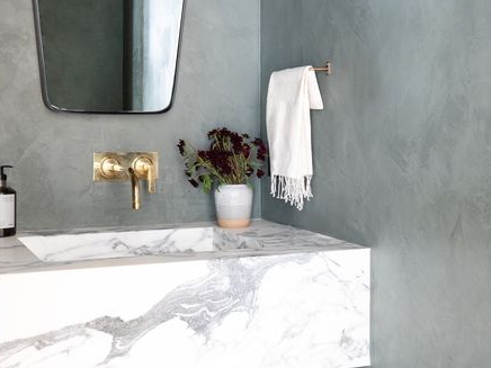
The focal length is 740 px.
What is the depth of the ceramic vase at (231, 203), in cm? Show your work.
Edges: (233, 184), (233, 229)
Physical size ≈ 12.9 cm
Size in pixels = 229 − 184 = 45 px
Distance from the camera = focal length × physical size / size in pixels = 740 × 12.9 / 45 = 212.1 cm
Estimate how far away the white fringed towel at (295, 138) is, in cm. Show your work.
Edges: (297, 66), (297, 210)
Physical size ≈ 38.0 cm
Size in pixels = 210 − 66 = 144 px
Distance from the camera = focal length × physical size / size in pixels = 740 × 38.0 / 144 = 195.3 cm
